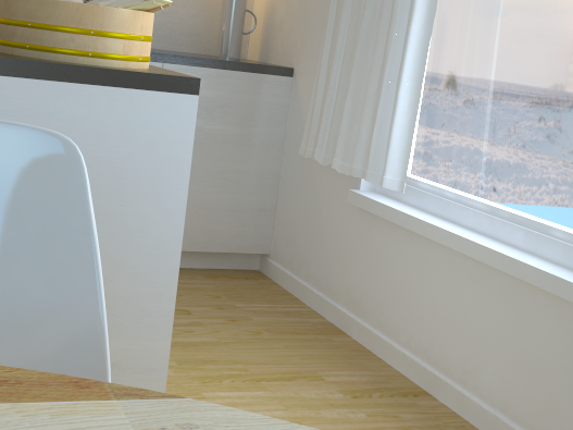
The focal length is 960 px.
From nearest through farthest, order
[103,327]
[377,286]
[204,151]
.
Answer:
1. [103,327]
2. [377,286]
3. [204,151]

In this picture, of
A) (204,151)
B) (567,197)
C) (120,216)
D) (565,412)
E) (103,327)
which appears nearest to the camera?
(103,327)

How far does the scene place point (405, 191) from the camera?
3.47m

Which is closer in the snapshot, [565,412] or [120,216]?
[120,216]

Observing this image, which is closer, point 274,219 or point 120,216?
point 120,216

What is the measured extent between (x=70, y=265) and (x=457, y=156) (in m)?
2.13

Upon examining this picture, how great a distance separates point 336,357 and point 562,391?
3.20 ft

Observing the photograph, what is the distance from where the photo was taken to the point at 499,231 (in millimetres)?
2956

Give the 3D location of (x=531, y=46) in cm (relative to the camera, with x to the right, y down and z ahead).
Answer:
(73, -51, 291)

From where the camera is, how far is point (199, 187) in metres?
4.21

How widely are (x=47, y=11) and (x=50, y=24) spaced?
30mm

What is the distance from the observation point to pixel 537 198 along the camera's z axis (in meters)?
2.85

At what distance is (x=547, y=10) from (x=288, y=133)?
164 cm

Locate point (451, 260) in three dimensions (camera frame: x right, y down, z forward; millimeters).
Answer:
(524, 145, 3077)

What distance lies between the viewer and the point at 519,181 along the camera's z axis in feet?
9.63

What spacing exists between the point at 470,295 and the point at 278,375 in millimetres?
664

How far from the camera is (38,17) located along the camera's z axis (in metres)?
2.18

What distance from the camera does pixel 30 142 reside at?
4.38ft

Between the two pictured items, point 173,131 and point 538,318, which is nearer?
point 173,131

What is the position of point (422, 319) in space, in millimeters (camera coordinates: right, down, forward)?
(451, 347, 3220)

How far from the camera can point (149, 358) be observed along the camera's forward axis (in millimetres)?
2332

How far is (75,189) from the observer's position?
1.33 metres

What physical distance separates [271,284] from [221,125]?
734mm
